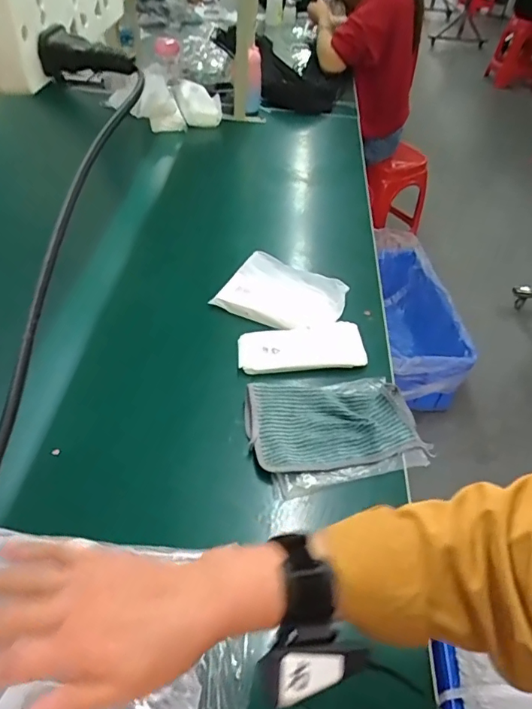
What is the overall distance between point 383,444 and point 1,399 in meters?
0.60

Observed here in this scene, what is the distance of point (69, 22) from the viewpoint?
277 mm

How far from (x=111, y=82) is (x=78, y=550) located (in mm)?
1326

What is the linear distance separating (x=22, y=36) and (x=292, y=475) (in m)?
0.50

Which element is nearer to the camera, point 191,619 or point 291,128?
point 191,619

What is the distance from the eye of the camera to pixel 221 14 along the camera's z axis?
2.02m

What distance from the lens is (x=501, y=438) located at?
180.9 cm

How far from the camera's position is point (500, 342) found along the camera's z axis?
1.92 m

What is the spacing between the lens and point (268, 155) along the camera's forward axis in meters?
1.27

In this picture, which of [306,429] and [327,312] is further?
[327,312]

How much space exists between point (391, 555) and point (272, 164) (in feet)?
3.65

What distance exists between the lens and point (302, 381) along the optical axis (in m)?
0.71

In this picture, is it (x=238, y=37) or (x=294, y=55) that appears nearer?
(x=238, y=37)

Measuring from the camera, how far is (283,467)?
1.999 ft

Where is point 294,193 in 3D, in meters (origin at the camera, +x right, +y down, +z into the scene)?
(0.067, -0.385, 1.185)

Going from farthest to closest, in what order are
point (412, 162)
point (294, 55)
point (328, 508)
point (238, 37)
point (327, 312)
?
point (412, 162) → point (294, 55) → point (238, 37) → point (327, 312) → point (328, 508)

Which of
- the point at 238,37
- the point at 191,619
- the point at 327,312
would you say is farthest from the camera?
the point at 238,37

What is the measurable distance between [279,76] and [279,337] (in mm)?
1009

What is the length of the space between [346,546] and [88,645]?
170 millimetres

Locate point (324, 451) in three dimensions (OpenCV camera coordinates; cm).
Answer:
(7.5, 12.4, 63.5)

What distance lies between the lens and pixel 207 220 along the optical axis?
1281 mm

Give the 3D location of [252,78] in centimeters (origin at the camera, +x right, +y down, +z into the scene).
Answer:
(-3.7, -73.5, 132.1)

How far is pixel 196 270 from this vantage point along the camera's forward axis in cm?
127.5
